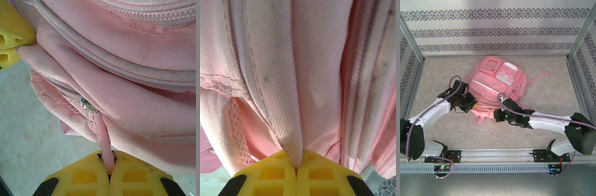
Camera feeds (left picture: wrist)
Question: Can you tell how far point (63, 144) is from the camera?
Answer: About 23.5 centimetres.

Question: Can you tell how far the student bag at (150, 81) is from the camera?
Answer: About 9.0 centimetres.

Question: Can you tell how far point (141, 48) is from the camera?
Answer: About 8.7 centimetres.

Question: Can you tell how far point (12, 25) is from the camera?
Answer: About 12.3 centimetres.

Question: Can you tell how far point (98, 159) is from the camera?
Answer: About 8.1 centimetres.

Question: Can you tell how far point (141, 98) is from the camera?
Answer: About 9.2 centimetres.

